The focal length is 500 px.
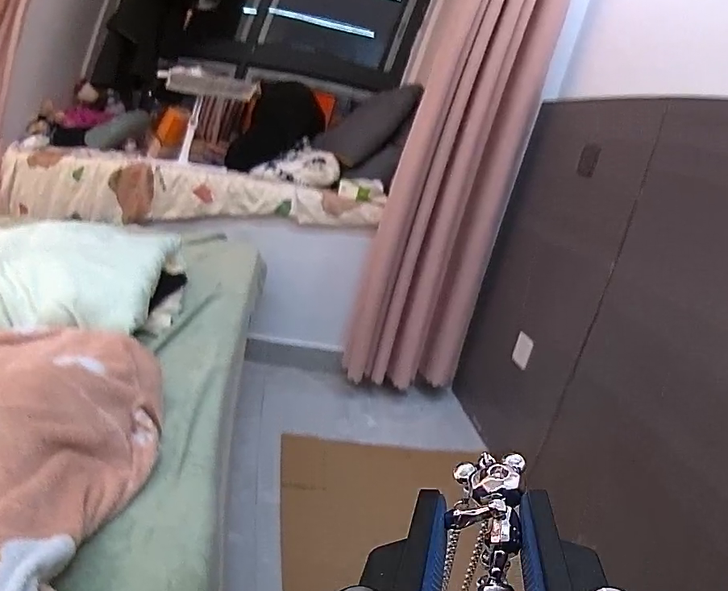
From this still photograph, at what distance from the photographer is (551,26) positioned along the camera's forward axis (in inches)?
57.21

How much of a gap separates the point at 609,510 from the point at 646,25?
1.387 metres

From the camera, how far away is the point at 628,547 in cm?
83.6

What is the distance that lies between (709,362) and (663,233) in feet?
1.095

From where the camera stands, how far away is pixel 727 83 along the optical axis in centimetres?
84.2

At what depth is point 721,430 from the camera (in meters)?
0.693

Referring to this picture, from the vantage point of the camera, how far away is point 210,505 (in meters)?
0.514

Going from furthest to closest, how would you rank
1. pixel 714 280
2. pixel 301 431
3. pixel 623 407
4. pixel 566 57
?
pixel 566 57
pixel 301 431
pixel 623 407
pixel 714 280

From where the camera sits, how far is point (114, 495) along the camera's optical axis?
17.42 inches

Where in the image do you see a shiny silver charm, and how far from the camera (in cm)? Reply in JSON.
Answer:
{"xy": [492, 526], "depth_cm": 11.2}

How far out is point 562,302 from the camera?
1.307 metres

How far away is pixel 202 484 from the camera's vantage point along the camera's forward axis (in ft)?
1.760

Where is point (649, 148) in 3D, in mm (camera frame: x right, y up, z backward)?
(680, 397, -1056)

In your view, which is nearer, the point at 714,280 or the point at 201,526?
the point at 201,526

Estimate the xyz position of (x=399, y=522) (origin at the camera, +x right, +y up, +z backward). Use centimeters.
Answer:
(7.3, -56.1, -114.5)

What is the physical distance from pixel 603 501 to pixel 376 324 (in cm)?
95.1

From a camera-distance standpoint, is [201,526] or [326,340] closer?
[201,526]

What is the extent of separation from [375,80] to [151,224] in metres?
1.446
